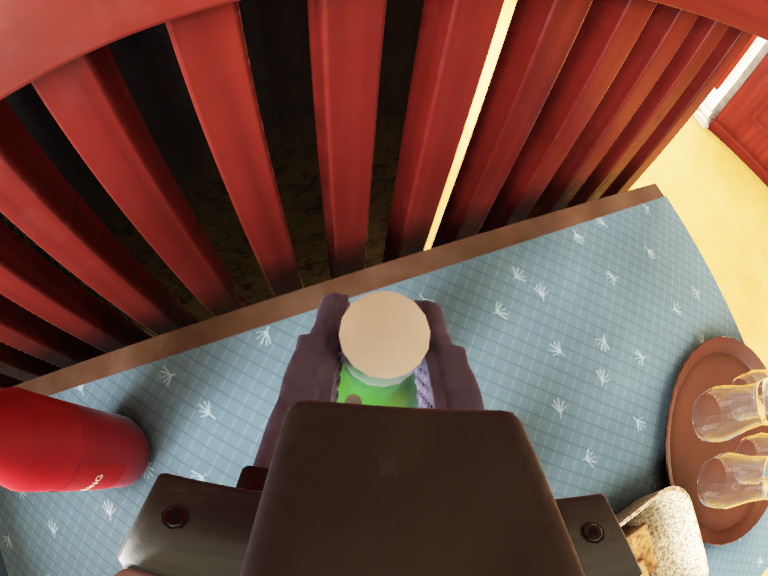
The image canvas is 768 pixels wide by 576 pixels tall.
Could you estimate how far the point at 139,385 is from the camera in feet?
1.15

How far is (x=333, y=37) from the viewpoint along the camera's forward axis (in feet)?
0.70

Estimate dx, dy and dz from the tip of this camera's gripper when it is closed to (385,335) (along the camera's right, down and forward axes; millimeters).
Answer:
(2, 3, -49)

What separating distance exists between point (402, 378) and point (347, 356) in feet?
0.06

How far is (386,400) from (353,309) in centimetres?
6.6

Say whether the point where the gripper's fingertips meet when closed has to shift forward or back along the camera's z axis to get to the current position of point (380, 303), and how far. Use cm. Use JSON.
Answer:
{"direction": "back", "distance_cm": 4.5}

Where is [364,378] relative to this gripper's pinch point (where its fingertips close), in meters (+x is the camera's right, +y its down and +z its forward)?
(-0.004, 0.017, -0.047)

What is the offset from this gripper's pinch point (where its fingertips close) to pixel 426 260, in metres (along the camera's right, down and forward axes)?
(0.048, -0.041, 0.261)

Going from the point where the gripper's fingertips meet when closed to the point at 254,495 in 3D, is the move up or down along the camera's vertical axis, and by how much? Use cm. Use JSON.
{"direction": "down", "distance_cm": 2.2}

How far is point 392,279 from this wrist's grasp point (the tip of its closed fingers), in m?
0.25

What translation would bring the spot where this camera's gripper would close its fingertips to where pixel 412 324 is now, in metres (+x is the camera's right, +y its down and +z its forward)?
(0.010, 0.000, -0.047)

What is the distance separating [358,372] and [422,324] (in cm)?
2.4

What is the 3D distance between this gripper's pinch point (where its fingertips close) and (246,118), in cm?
17.6

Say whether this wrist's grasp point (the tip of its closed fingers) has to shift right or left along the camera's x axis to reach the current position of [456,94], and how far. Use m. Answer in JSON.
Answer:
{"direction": "right", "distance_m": 0.061}

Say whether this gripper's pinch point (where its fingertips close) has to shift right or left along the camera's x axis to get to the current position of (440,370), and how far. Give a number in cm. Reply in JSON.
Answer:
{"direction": "right", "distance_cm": 1.8}

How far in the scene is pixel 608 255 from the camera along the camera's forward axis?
0.45 metres

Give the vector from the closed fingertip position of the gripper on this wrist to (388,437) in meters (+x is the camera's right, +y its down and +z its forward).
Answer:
(0.002, 0.006, -0.125)

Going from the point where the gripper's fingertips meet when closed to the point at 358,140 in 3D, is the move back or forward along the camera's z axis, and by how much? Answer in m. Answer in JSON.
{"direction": "forward", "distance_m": 0.144}

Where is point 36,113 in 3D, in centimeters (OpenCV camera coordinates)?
(-41.7, -20.9, 31.8)

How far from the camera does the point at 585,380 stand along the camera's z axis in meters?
0.39
